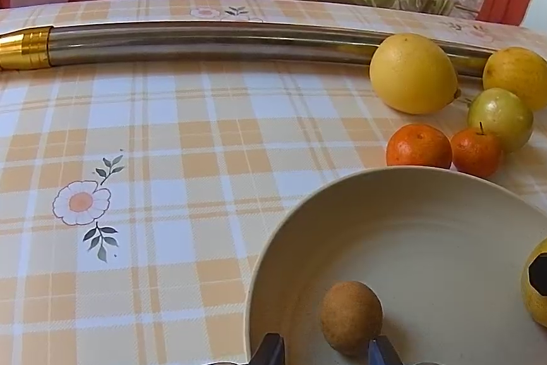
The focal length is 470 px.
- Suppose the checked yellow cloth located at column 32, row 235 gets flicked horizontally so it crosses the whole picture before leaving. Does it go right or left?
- Right.
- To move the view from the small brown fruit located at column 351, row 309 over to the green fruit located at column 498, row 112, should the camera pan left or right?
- Right.
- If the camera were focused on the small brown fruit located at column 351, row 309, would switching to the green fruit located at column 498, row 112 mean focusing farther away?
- Yes.
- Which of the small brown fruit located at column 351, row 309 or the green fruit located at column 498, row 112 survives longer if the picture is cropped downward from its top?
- The small brown fruit.
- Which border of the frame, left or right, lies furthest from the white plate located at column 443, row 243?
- Left.
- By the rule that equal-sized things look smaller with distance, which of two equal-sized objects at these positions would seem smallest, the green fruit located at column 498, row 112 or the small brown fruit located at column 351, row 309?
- The green fruit.
